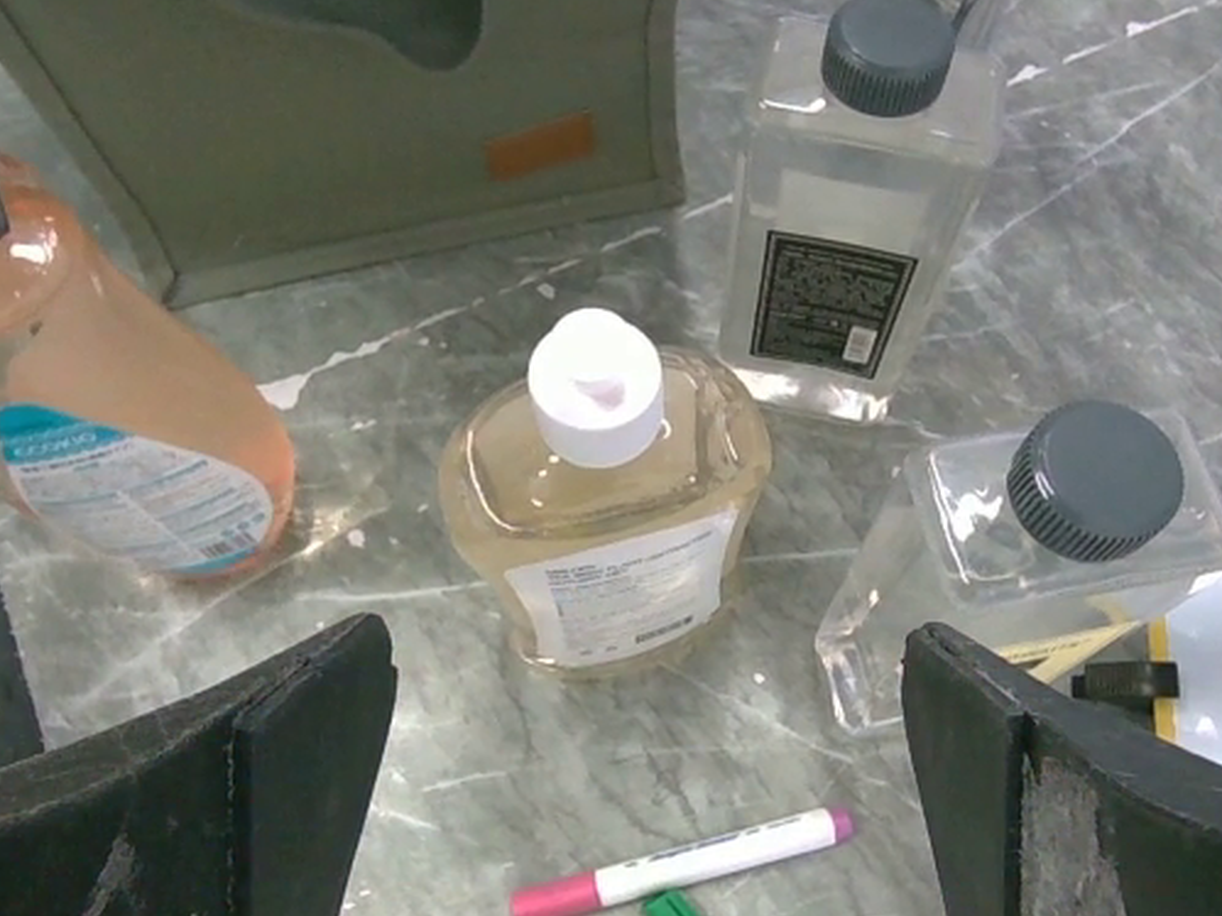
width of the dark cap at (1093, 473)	4 cm
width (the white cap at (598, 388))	3 cm
